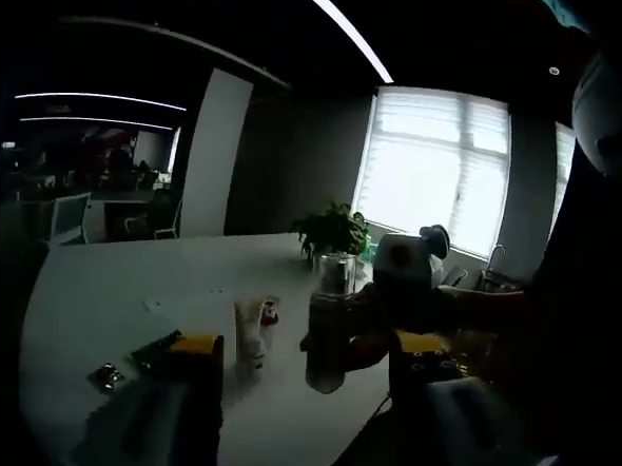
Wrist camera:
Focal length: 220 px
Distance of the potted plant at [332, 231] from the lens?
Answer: 4 feet
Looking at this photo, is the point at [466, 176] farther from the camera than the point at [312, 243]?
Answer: yes
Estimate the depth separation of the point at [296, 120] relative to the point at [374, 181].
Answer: 2 feet
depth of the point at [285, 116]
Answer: 11 feet
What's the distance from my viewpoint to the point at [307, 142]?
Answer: 10 feet
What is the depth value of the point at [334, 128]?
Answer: 9 feet
